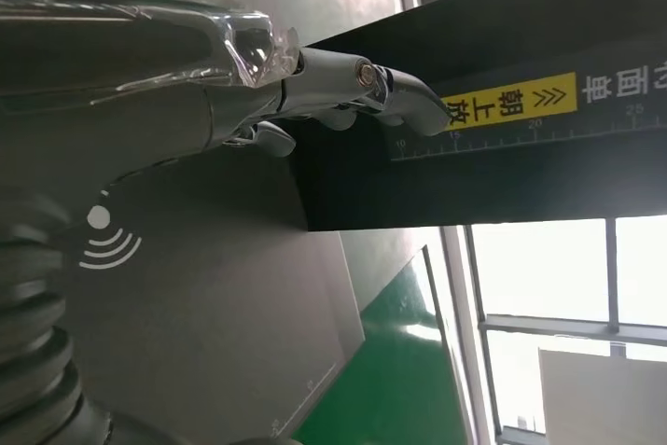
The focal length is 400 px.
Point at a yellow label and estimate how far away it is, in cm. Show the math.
Location: (540, 97)
Edges: (508, 85), (513, 119)
Size in pixels = sqrt((513 - 508)^2 + (119 - 85)^2) = 34 px
Real size ≈ 2.1 cm
Distance = focal length * real size / size in pixels = 400 * 2.1 / 34 = 24.7 cm
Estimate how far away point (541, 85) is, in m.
0.238
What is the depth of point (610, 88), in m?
0.221
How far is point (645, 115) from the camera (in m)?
0.217
